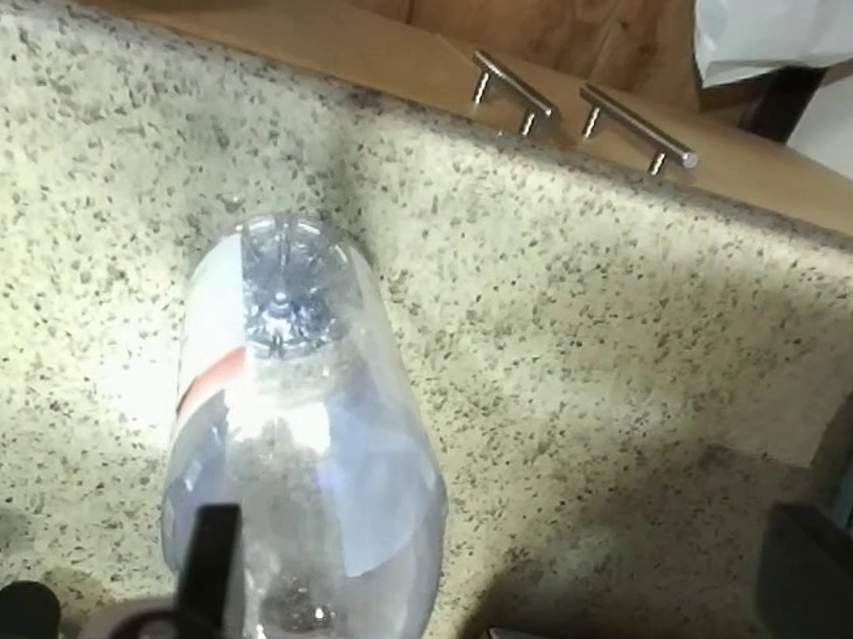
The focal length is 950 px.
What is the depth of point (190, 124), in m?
0.38
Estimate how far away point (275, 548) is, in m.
0.23
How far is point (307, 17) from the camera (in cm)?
79.6
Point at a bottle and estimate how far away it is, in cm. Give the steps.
Pixel: (298, 444)
Edges: (169, 450), (441, 481)
Apparent span = sqrt((441 - 169)**2 + (481 - 450)**2) = 274 px
Physical span ~ 7.5 cm
Distance from the camera = focal length * physical span / apparent span = 950 * 7.5 / 274 = 26.0 cm
